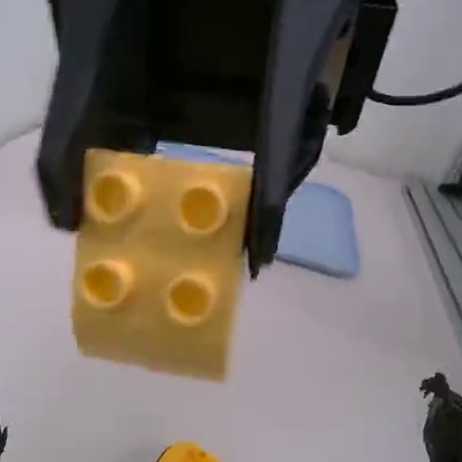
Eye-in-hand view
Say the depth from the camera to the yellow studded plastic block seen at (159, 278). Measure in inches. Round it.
approx. 3 inches
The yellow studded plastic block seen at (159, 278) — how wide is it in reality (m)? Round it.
approx. 0.03 metres
